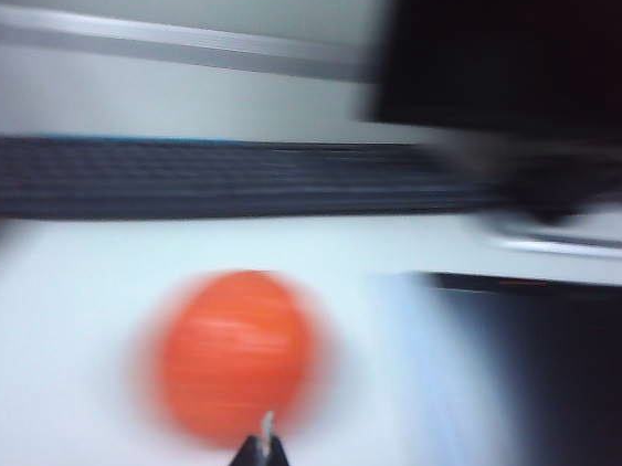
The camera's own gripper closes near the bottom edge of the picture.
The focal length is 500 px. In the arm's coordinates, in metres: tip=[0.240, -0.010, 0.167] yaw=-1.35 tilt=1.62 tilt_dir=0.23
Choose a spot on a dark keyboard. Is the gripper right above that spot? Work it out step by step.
Dark keyboard: at (196, 178)
Where the gripper would land: below the image
Error right in the image ≈ -0.081 m
Error up in the image ≈ 0.313 m
Image right, in the arm's axes = (cos(yaw), sin(yaw)) = (cos(-1.35), sin(-1.35)) = (0.219, -0.976)
Image up, in the arm's axes = (-sin(yaw), cos(yaw)) = (0.976, 0.219)
Move = error right * image right + error up * image up = -0.081 * (0.219, -0.976) + 0.313 * (0.976, 0.219) = (0.288, 0.148) m
Goal = tip + move = (0.240, -0.010) + (0.288, 0.148) = (0.528, 0.138) m
Distance to move = sqrt(0.288^2 + 0.148^2) = 0.324 m
Lined up (within 0.02 m)? 0.324 >= 0.02, so no
